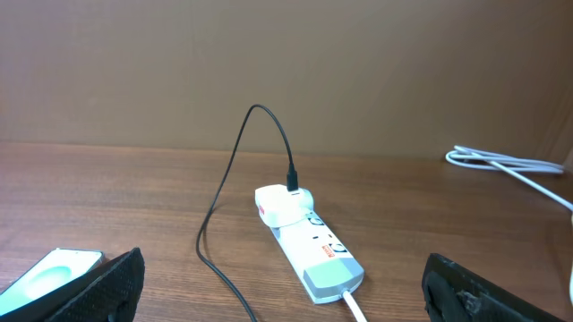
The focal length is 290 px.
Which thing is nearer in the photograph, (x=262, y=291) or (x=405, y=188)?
(x=262, y=291)

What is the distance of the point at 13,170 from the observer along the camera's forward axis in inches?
21.34

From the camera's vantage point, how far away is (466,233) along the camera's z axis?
39.9 centimetres

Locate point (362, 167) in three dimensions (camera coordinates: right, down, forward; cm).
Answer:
(15.6, 1.6, 58.1)

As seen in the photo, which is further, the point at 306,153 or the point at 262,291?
the point at 306,153

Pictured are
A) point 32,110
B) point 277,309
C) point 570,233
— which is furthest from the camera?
point 32,110

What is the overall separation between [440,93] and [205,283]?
53.7 centimetres

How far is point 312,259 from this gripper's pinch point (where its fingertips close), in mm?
233

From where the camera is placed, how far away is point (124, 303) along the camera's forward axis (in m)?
0.084

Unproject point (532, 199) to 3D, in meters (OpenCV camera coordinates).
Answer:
(0.417, 0.067, 0.483)

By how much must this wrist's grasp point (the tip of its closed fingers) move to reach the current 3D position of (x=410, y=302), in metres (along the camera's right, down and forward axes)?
(0.130, 0.112, 0.201)

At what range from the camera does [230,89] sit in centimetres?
59.2

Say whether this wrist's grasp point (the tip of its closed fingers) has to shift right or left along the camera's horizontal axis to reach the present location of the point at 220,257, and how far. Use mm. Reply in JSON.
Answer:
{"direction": "left", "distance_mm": 76}

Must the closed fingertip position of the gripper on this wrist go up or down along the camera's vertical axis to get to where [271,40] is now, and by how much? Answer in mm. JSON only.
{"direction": "up", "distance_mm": 259}

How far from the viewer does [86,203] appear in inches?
17.63

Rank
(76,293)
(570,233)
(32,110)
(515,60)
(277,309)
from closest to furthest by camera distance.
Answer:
(76,293), (277,309), (570,233), (515,60), (32,110)

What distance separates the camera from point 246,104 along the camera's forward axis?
603 millimetres

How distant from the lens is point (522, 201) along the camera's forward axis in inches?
18.77

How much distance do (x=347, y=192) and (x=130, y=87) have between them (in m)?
0.489

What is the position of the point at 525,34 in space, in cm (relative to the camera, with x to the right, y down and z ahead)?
(43.1, -22.3, 51.2)

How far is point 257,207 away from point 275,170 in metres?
0.128

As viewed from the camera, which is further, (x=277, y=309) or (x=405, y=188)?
(x=405, y=188)

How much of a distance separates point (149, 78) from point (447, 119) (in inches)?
24.12

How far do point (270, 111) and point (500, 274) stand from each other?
1.488 feet

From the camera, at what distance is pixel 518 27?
19.99 inches

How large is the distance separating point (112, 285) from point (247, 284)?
25.7cm

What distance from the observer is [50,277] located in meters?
0.307
